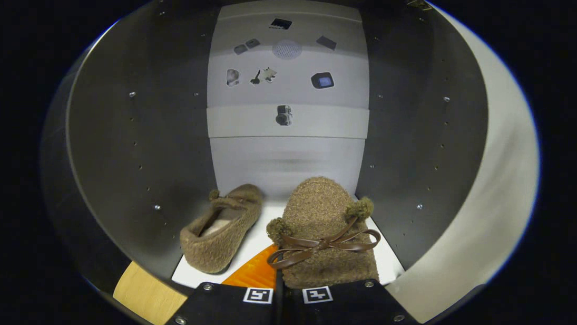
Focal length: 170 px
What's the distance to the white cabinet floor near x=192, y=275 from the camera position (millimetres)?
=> The camera is 167 mm from the white cabinet floor near x=192, y=275.
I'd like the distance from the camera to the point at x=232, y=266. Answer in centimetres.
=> 19.7 cm, roughly.
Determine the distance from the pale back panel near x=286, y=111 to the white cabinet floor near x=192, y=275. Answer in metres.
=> That's roughly 0.368 m.
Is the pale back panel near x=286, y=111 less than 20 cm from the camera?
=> no
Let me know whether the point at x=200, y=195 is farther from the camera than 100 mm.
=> yes
